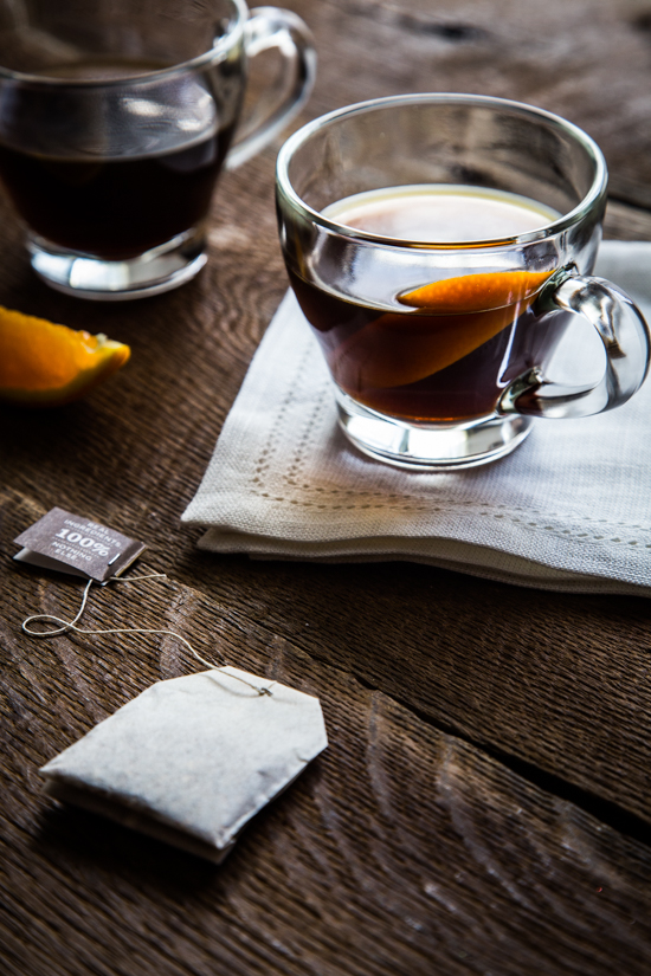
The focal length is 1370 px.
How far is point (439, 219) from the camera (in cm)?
35.6
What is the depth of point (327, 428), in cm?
35.7
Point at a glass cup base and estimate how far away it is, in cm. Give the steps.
Location: (429, 438)
Opposite edges: (343, 431), (521, 443)
Size in pixels = √((521 − 343)² + (443 − 431)²) = 178 px
Physical size ≈ 4.4 cm
Distance = focal length × physical size / size in pixels = 1370 × 4.4 / 178 = 33.9 cm
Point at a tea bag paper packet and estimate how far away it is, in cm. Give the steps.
Location: (192, 757)
Opposite edges: (52, 795), (322, 722)
Size in pixels = √((322 − 52)² + (795 − 722)²) = 280 px
Physical size ≈ 5.6 cm
Distance = focal length × physical size / size in pixels = 1370 × 5.6 / 280 = 27.4 cm
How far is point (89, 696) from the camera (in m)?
0.296
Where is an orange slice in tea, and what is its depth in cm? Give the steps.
Location: (433, 330)
Opposite edges: (336, 377), (549, 273)
Size in pixels = √((549 − 336)² + (377 − 273)²) = 237 px
Physical size ≈ 5.5 cm
Distance = focal length × physical size / size in pixels = 1370 × 5.5 / 237 = 31.8 cm
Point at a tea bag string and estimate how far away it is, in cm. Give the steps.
Location: (123, 629)
Opposite edges: (26, 618), (270, 691)
Size in pixels = √((270 − 26)² + (691 − 618)²) = 255 px
Physical size ≈ 5.8 cm
Distance = focal length × physical size / size in pixels = 1370 × 5.8 / 255 = 31.2 cm
